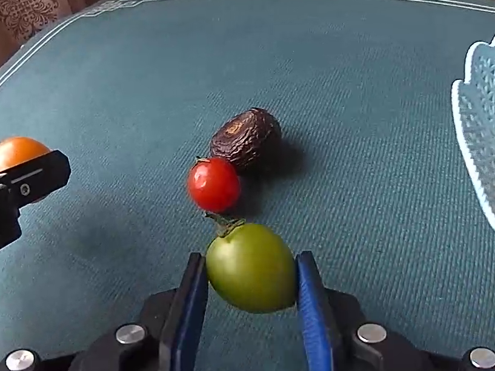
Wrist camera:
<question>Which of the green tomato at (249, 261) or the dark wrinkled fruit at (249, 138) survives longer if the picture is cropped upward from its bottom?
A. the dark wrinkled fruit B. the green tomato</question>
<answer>A.</answer>
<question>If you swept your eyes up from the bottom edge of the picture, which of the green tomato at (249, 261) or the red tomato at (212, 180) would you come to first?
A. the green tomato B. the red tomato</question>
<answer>A.</answer>
